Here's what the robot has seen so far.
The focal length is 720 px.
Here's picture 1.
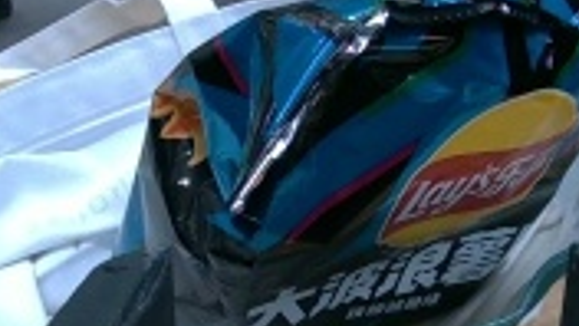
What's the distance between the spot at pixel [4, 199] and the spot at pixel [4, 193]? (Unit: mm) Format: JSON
{"result_mm": 3}
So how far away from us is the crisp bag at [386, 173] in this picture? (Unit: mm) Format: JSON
{"result_mm": 159}
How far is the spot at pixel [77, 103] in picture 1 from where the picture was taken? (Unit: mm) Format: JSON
{"result_mm": 341}
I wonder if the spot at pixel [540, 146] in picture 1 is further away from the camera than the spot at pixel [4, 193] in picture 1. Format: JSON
{"result": false}
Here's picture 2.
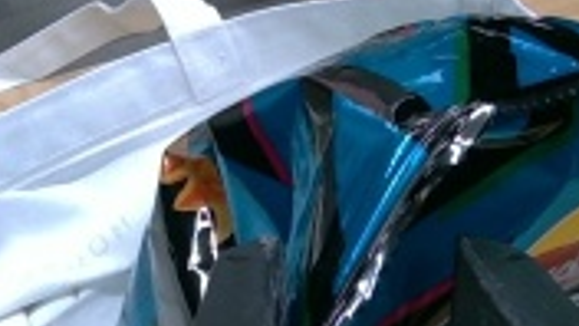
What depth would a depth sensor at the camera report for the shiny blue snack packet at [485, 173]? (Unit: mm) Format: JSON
{"result_mm": 94}
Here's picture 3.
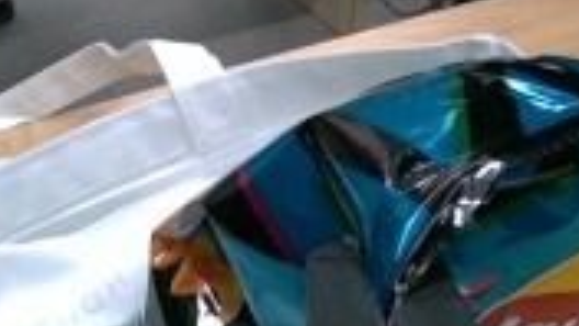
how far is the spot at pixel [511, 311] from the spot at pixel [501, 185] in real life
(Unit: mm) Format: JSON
{"result_mm": 27}
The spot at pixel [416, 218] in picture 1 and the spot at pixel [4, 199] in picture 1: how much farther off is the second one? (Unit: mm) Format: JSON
{"result_mm": 138}
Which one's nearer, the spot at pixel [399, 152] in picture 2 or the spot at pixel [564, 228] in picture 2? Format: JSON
{"result": "spot at pixel [399, 152] in picture 2"}
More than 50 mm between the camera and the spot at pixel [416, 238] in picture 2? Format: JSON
{"result": true}
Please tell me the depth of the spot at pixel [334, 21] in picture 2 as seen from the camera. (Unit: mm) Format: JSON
{"result_mm": 317}
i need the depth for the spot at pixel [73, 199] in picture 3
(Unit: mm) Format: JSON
{"result_mm": 298}
